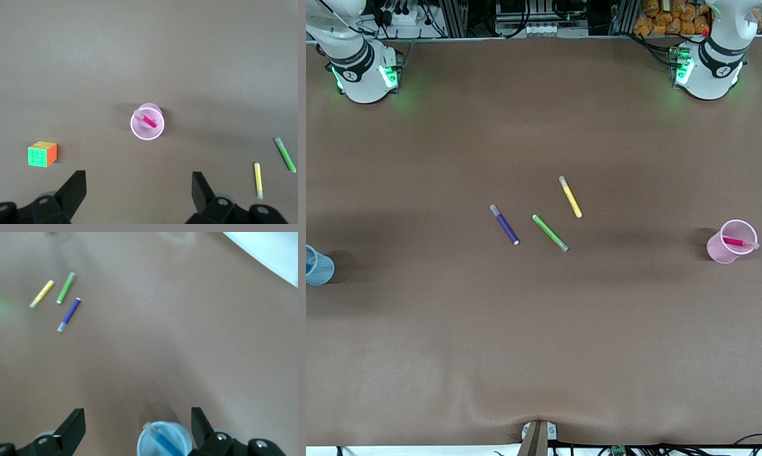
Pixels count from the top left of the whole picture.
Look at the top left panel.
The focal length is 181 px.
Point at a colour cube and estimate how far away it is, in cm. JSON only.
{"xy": [42, 153], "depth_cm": 55.0}
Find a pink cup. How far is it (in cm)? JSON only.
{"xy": [144, 133], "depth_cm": 53.0}
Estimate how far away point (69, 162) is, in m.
0.62
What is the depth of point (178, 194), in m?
0.63
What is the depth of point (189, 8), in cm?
50.8
